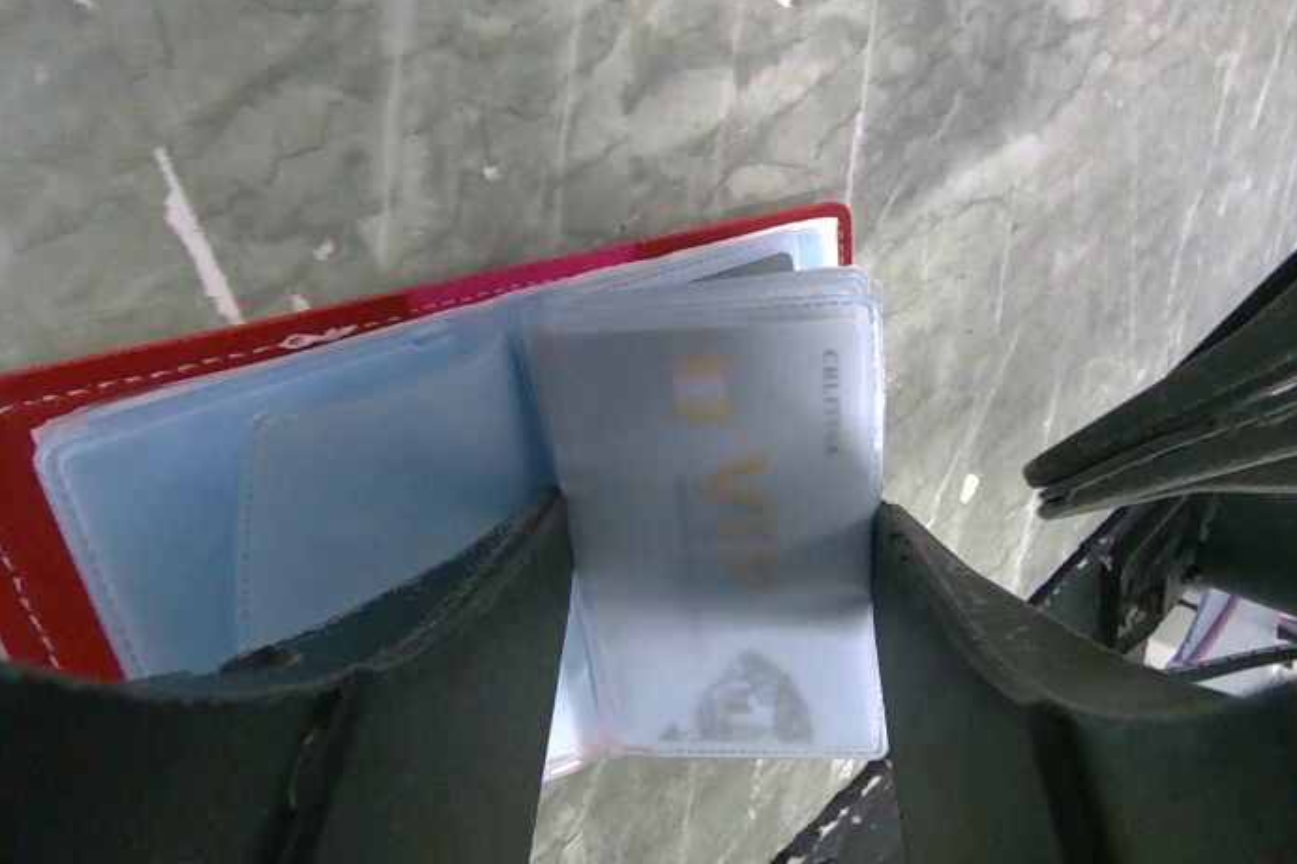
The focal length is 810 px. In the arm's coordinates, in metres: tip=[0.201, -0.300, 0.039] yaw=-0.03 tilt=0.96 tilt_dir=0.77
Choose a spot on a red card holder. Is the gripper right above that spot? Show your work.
Red card holder: pixel (19, 563)
Spot straight below the gripper: (727, 514)
Error right in the picture ≈ -0.095 m
Error up in the picture ≈ 0.012 m, after correcting for the viewing angle (in raw pixels, the point is below the landing spot)
Picture right, in the arm's axes = (cos(yaw), sin(yaw)) = (cos(-0.03), sin(-0.03)) = (1.000, -0.030)
Picture up, in the arm's axes = (-sin(yaw), cos(yaw)) = (0.030, 1.000)
Move = error right × picture right + error up × picture up = -0.095 × (1.000, -0.030) + 0.012 × (0.030, 1.000) = (-0.095, 0.015) m
Target = tip + move = (0.201, -0.300) + (-0.095, 0.015) = (0.106, -0.285) m
Distance to move = √((-0.095)² + 0.015²) = 0.096 m
Lined up (within 0.02 m)? 0.096 ≥ 0.02, so no
